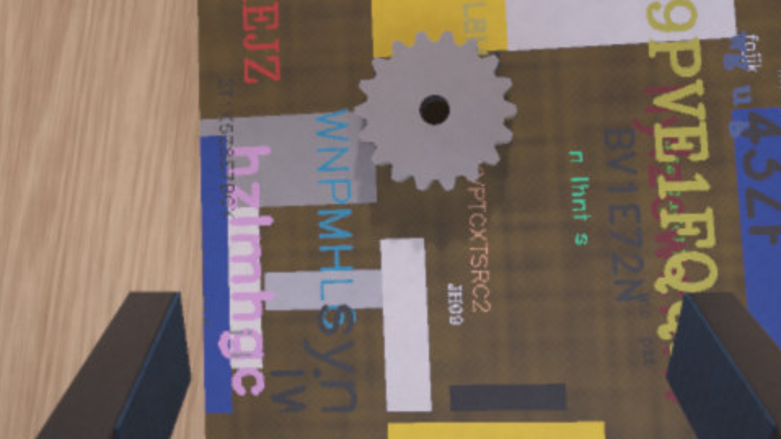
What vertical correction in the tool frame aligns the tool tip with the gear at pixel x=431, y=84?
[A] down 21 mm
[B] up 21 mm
[B] up 21 mm
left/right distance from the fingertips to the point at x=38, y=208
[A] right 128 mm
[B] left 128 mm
[B] left 128 mm
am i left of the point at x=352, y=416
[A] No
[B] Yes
[A] No
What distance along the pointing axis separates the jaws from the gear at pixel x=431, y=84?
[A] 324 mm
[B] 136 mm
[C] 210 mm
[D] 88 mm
[D] 88 mm
